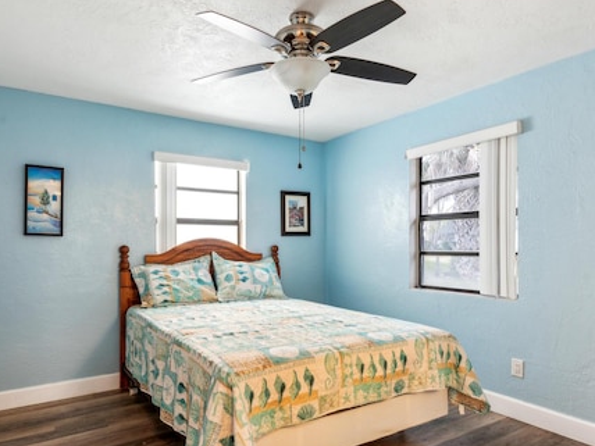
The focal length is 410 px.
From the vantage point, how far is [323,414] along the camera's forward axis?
6.66 feet

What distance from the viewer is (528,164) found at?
3.01 metres

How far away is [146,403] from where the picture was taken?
304 cm

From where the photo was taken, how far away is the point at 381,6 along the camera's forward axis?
1705 mm

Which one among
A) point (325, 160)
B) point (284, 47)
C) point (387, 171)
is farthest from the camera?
point (325, 160)

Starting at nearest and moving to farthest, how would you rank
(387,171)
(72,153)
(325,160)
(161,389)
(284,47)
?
(284,47) < (161,389) < (72,153) < (387,171) < (325,160)

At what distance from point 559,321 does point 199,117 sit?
3295 mm

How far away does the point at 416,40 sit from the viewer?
2.55 metres

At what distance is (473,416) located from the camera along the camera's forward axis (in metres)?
2.95

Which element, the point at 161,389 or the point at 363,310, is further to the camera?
the point at 363,310

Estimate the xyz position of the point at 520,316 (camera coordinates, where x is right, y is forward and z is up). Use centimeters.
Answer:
(158, 300, -67)

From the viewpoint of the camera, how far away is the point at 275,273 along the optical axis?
408 centimetres

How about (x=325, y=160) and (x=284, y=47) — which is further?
(x=325, y=160)

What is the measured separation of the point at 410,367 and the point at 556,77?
2.13 metres

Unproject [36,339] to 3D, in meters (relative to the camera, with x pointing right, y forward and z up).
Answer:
(-2.06, 3.06, -0.92)

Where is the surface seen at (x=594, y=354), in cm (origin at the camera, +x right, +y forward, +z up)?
(183, 262, -83)

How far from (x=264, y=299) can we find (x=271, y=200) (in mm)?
1137

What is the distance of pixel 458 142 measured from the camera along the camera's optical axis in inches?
134

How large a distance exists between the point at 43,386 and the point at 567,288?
12.7ft

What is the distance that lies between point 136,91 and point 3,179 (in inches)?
48.3

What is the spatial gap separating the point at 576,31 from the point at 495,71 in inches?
22.7

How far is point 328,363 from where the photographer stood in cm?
208

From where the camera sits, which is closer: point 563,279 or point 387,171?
point 563,279
